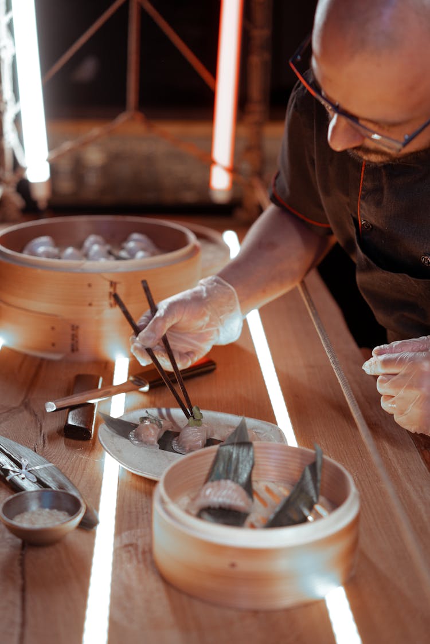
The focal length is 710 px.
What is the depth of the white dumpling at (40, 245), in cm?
221.9
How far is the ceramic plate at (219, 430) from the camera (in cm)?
143.5
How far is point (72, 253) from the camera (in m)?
2.143
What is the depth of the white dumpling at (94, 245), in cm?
230.1
